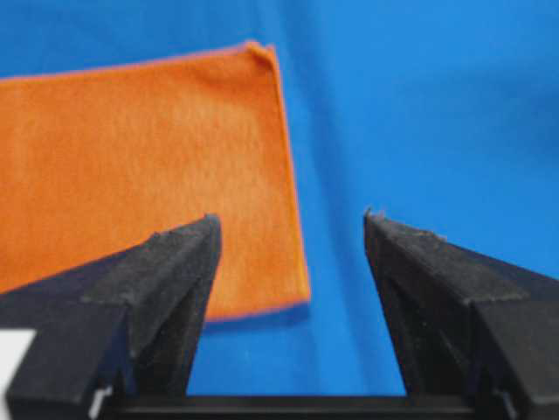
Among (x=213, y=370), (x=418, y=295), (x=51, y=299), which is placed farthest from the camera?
(x=213, y=370)

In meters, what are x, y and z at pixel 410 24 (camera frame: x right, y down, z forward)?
(0.083, -0.107, 0.329)

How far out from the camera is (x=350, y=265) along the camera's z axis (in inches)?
11.52

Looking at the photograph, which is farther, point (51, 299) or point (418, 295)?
point (418, 295)

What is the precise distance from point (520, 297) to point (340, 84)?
0.250 meters

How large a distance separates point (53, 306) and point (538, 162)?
294 millimetres

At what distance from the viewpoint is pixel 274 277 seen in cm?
28.7

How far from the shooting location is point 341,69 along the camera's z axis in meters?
0.322

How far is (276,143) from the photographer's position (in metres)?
0.306

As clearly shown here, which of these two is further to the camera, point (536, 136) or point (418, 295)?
point (536, 136)

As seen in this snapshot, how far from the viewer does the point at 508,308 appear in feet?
0.264

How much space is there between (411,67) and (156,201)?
0.164 m

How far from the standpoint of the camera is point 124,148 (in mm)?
302

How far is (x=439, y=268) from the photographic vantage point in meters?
0.100

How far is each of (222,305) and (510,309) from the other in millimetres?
215

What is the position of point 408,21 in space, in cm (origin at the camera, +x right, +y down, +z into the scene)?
(8.2, -11.0, 32.9)

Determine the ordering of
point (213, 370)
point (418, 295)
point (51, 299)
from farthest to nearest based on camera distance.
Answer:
point (213, 370), point (418, 295), point (51, 299)

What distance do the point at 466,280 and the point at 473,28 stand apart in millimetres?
278

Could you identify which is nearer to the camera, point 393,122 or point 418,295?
point 418,295

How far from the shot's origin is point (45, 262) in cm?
28.5

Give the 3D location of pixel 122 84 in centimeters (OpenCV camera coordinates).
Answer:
(-8.3, -6.9, 31.4)

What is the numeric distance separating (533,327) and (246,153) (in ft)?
0.777

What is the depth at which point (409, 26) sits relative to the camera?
0.328 meters
